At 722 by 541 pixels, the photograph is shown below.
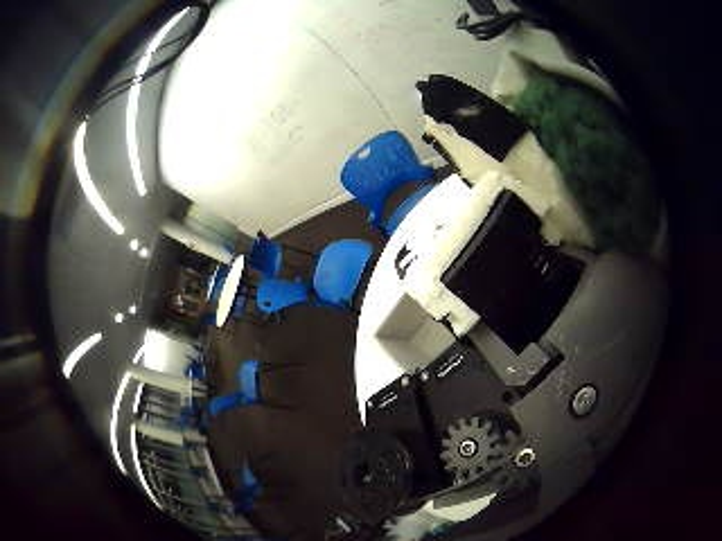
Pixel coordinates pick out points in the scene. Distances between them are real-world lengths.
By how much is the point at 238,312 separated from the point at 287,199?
1928 mm

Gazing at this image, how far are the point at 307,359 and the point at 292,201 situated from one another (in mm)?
2270

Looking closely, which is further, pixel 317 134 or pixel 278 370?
pixel 278 370

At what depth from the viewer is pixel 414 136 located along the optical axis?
134.3 centimetres

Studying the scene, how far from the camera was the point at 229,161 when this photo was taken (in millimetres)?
1678

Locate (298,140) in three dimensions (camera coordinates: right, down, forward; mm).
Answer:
(-657, -1352, 1502)

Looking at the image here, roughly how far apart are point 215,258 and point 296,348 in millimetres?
4574

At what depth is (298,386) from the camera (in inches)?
59.44

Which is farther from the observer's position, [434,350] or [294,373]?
[294,373]

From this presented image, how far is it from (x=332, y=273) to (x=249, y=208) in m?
2.672

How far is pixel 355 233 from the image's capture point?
6.462ft

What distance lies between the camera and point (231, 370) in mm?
2548

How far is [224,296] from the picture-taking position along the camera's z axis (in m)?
1.758

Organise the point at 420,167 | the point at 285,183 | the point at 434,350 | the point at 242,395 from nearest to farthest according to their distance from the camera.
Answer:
the point at 434,350 < the point at 420,167 < the point at 242,395 < the point at 285,183

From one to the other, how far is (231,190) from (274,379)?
2.969 m

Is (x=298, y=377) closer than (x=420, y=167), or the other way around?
(x=420, y=167)

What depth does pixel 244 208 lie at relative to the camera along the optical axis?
2.694m

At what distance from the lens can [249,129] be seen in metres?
1.296

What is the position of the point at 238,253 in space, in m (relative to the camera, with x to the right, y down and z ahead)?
(-3.417, -0.330, 4.100)

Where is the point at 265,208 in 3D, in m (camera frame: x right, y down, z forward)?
(-1.685, -1.016, 2.680)

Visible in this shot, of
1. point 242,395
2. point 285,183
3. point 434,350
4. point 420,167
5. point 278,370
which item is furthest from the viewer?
point 285,183

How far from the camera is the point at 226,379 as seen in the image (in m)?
2.559

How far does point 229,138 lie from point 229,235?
3.482 metres
